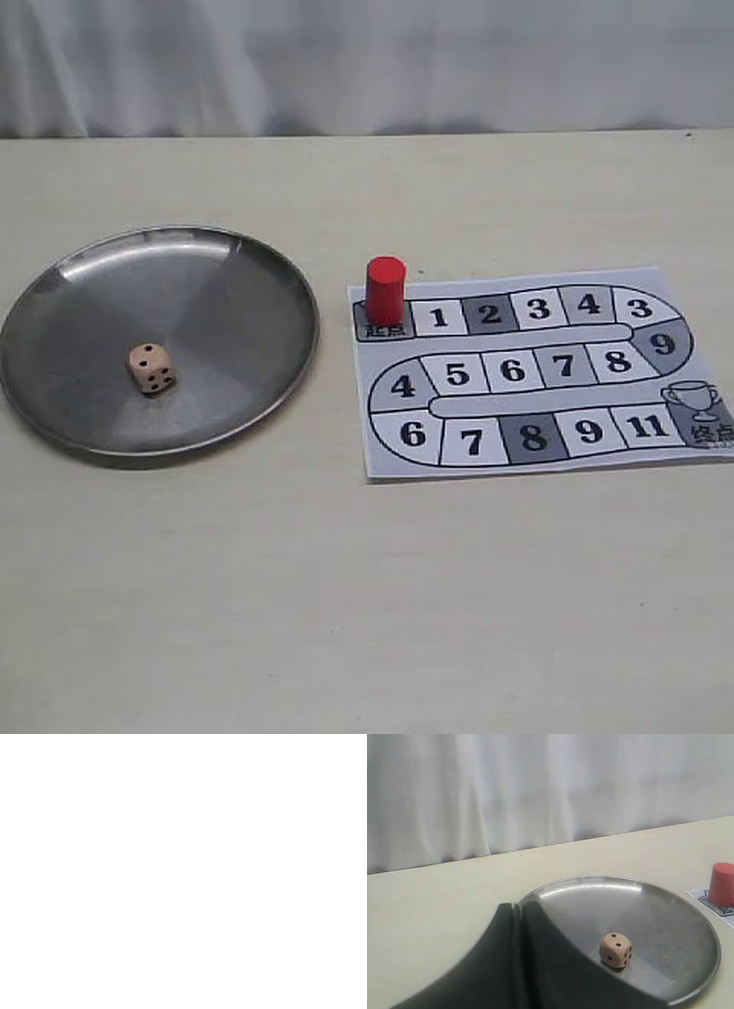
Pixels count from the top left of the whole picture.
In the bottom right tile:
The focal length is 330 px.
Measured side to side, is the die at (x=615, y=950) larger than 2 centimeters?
Yes.

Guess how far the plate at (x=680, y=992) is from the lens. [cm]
33.7 centimeters.

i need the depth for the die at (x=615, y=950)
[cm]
36.8 centimeters.

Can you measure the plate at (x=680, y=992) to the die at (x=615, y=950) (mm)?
72 millimeters.

